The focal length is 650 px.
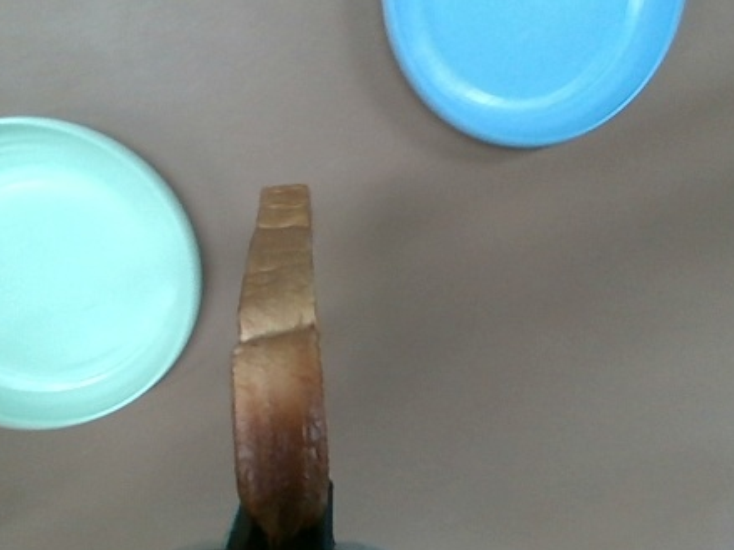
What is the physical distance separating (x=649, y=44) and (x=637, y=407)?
27.7 centimetres

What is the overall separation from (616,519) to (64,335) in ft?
1.519

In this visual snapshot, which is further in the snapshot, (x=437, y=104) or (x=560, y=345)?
(x=560, y=345)

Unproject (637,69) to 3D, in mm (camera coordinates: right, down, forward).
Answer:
(178, -136, 437)

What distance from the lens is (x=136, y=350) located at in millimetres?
429

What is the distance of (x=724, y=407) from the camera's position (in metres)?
0.549

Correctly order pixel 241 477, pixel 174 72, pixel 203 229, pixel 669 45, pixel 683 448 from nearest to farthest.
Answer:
pixel 241 477, pixel 174 72, pixel 203 229, pixel 669 45, pixel 683 448

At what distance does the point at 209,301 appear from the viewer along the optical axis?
0.438 metres

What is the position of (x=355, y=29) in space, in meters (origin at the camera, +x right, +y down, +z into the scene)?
(-0.008, -0.157, 0.413)

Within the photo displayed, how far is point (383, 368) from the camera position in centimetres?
47.8

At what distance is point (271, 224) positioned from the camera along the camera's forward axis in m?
0.168

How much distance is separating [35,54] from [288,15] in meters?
0.156

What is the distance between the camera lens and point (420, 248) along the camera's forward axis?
46.0cm

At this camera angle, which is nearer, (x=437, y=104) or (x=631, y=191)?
(x=437, y=104)

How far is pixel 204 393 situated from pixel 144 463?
0.070m

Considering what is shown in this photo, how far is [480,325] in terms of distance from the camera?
48.5cm

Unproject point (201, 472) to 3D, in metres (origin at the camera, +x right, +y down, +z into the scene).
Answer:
(-0.122, 0.145, 0.470)

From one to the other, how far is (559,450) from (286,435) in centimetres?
45.1

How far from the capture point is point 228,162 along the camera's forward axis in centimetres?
41.8

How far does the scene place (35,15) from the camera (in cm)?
37.3

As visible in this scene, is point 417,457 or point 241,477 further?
point 417,457

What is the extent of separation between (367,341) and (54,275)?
0.713ft

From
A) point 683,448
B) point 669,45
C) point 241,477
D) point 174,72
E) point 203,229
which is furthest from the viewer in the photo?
point 683,448
